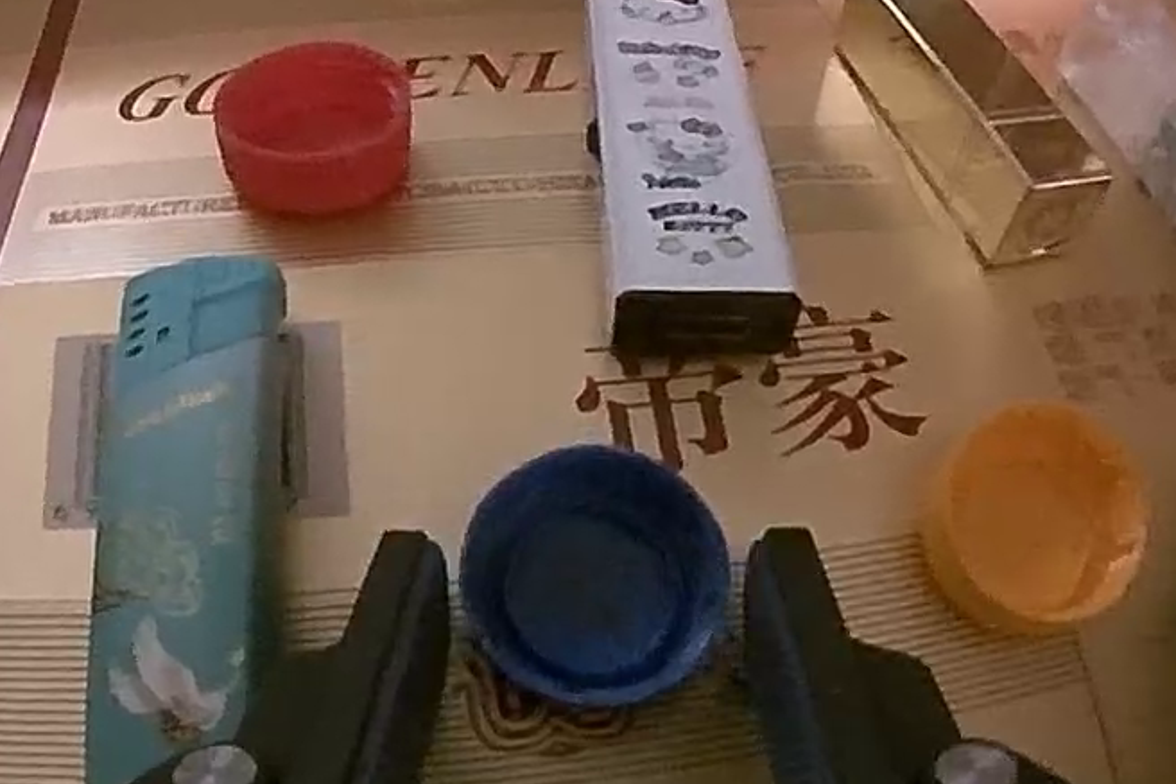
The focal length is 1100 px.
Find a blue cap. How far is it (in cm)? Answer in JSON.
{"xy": [592, 566], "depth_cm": 12.5}
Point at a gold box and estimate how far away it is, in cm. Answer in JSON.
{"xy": [970, 113], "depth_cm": 16.7}
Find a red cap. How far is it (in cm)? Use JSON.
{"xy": [312, 121], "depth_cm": 16.0}
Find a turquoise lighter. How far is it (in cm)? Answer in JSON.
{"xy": [192, 436], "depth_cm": 12.2}
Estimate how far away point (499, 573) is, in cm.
12.2
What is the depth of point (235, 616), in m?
0.111
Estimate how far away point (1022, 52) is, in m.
0.204
